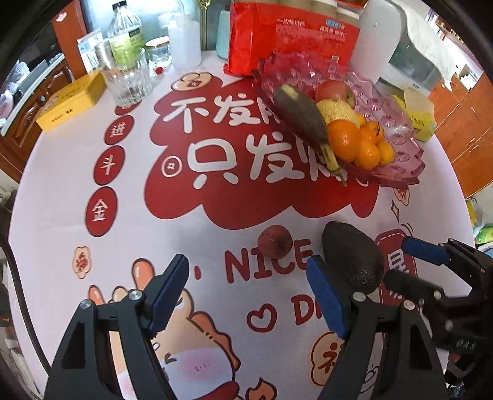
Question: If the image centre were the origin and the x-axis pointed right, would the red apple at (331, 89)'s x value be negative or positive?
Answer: positive

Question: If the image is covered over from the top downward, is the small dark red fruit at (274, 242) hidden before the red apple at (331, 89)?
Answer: no

